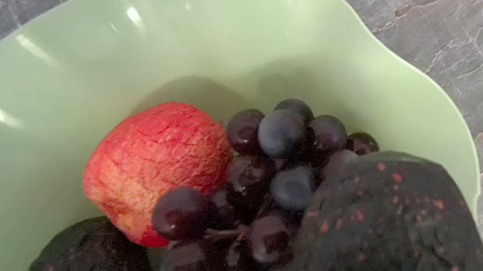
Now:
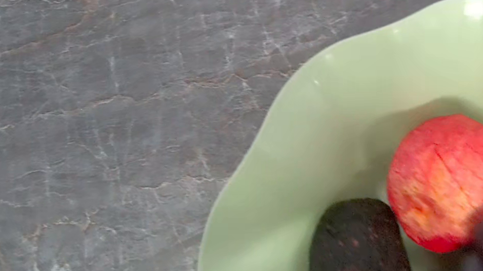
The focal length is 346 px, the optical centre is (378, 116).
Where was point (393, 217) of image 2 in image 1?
[112, 229]
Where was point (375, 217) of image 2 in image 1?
[85, 235]
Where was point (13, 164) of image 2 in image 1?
out of view
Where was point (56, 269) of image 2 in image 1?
out of view
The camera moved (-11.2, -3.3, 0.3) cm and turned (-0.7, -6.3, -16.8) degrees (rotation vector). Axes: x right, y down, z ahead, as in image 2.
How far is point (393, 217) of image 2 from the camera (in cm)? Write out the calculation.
In image 1: (112, 229)
Lens distortion: small, but non-square pixels can throw off triangulation
Estimated depth: about 15.9 cm
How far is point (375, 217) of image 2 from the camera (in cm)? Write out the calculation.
In image 1: (85, 235)
Lens distortion: small, but non-square pixels can throw off triangulation
Estimated depth: about 15.4 cm
